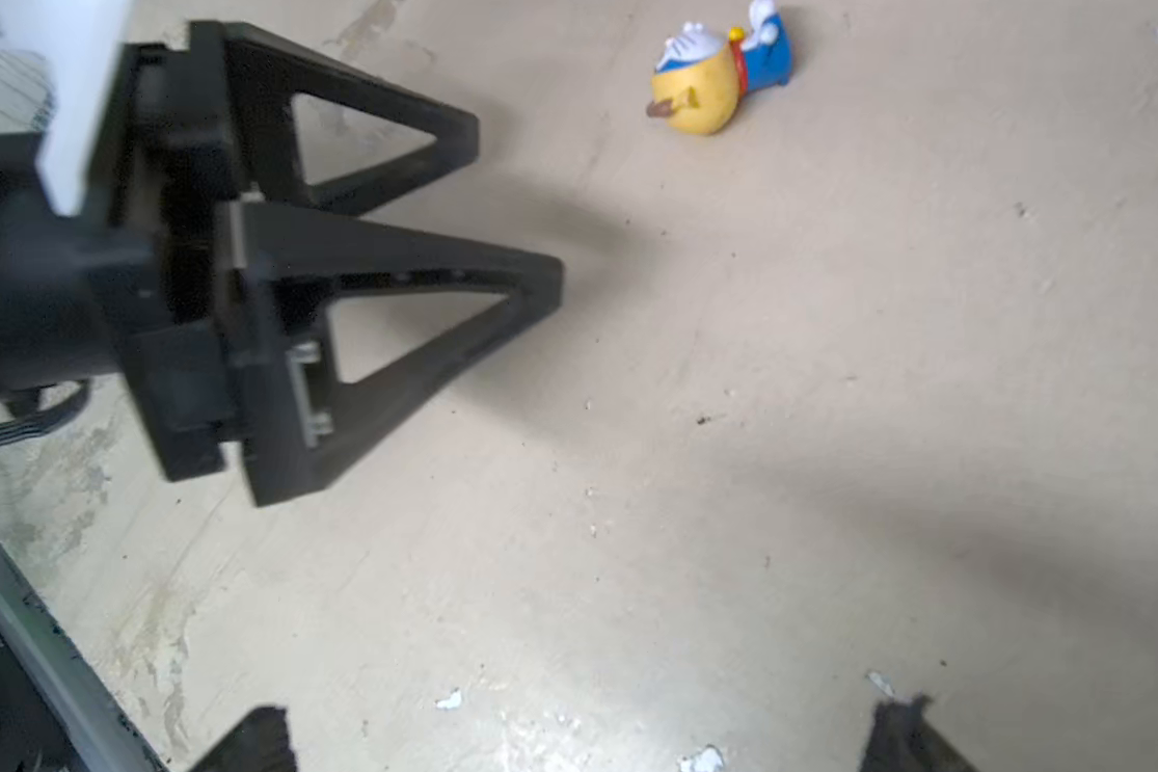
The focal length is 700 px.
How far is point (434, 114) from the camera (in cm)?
23.0
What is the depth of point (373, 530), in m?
0.250
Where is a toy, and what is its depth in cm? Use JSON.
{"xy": [710, 71], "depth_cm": 20.9}
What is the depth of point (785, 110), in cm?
22.1
